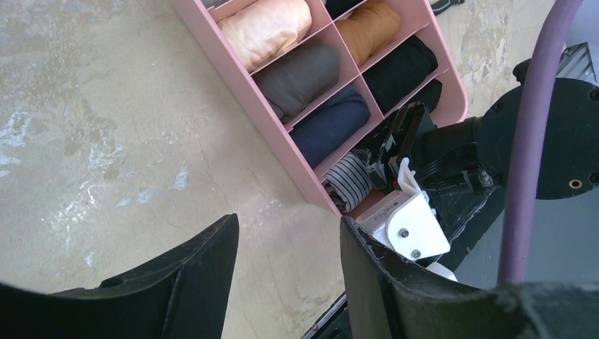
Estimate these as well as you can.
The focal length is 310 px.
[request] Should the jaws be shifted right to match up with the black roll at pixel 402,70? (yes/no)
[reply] yes
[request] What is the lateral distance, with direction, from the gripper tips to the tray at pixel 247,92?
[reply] left 44 millimetres
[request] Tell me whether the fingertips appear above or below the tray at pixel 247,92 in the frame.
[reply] below
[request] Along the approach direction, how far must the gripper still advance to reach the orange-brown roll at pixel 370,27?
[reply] 267 millimetres
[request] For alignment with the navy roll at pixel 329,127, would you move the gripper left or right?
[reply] right
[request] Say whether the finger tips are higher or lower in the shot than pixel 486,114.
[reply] lower
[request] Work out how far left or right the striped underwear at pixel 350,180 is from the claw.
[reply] right 53 millimetres
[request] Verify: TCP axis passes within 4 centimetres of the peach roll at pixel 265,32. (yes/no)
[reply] yes
